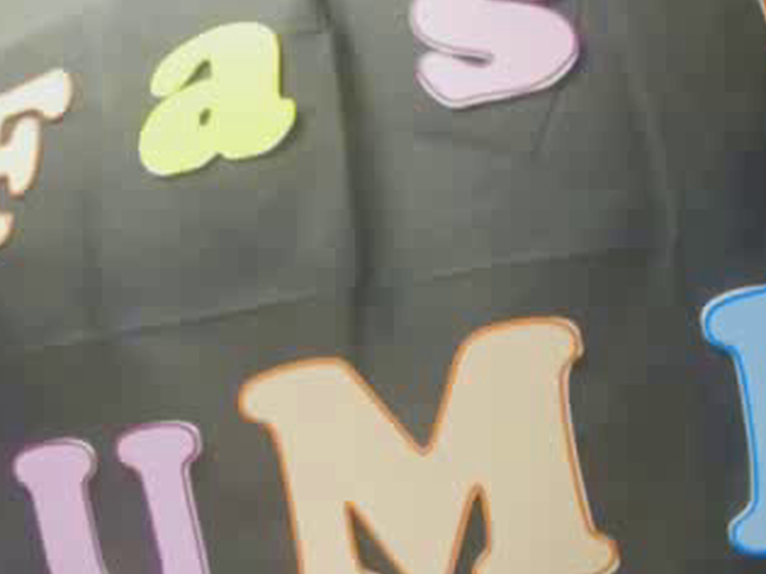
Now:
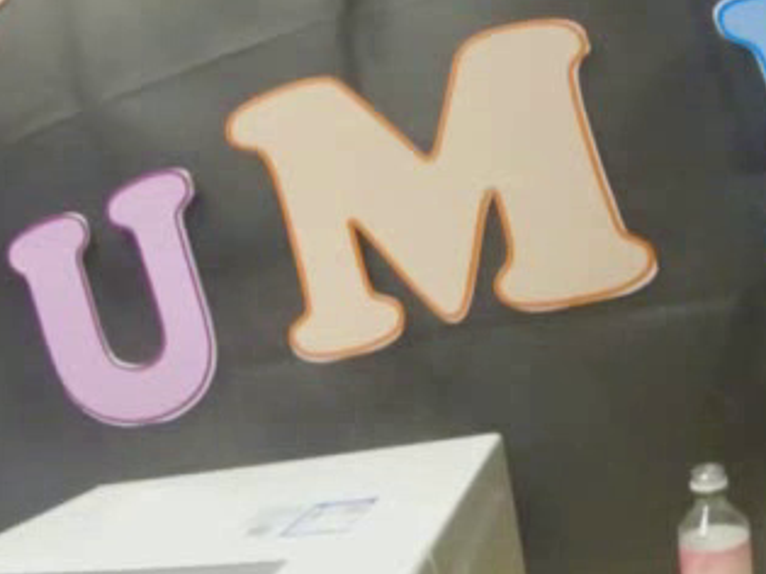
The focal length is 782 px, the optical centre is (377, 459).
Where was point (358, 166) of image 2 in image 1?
[358, 452]
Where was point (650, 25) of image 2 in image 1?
[642, 321]
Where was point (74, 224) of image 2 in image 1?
[81, 452]
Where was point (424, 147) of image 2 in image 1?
[419, 439]
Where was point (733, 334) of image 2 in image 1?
out of view
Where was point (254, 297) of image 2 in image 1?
[249, 545]
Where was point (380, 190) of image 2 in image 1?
[375, 476]
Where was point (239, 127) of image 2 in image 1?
[251, 398]
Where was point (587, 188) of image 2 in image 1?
[564, 489]
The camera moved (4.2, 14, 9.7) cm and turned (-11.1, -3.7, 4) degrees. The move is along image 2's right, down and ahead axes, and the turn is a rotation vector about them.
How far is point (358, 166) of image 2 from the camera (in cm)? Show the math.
In image 1: (358, 452)
Lens distortion: too large to triangulate
Depth ≈ 69.7 cm
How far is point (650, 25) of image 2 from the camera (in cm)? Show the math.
In image 1: (642, 321)
Lens distortion: too large to triangulate
Depth ≈ 57.2 cm
